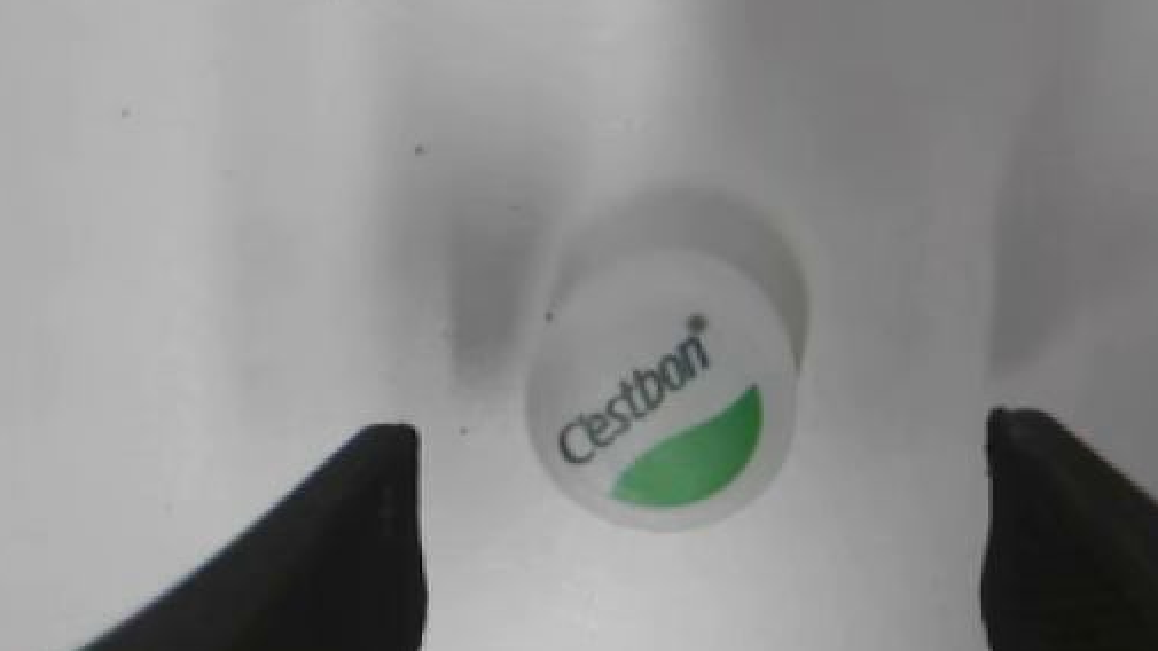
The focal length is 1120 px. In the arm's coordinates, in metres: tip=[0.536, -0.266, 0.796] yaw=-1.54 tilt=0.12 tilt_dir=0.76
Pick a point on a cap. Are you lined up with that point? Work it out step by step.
Cap: at (666, 388)
Spot straight below the gripper: (703, 508)
Gap right in the image ≈ -0.004 m
Gap up in the image ≈ 0.013 m
Image right, in the arm's axes = (cos(yaw), sin(yaw)) = (cos(-1.54), sin(-1.54)) = (0.031, -1.000)
Image up, in the arm's axes = (-sin(yaw), cos(yaw)) = (1.000, 0.031)
Move = gap right × image right + gap up × image up = -0.004 × (0.031, -1.000) + 0.013 × (1.000, 0.031) = (0.013, 0.004) m
New position = tip + move = (0.536, -0.266) + (0.013, 0.004) = (0.549, -0.262) m
Length of the move = √(0.013² + 0.004²) = 0.014 m
Lined up (within 0.02 m)? 0.014 < 0.02, so yes
